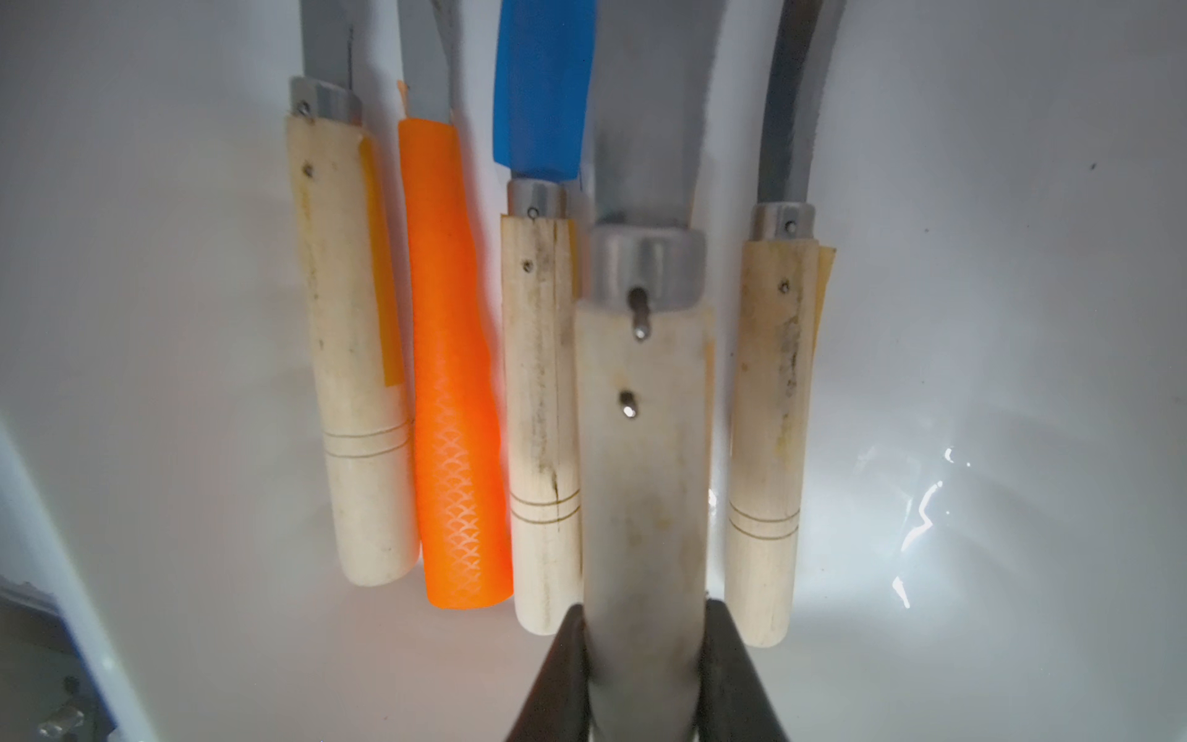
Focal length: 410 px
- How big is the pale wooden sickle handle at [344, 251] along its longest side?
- 5.1 in
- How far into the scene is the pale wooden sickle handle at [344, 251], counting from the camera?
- 4.5 in
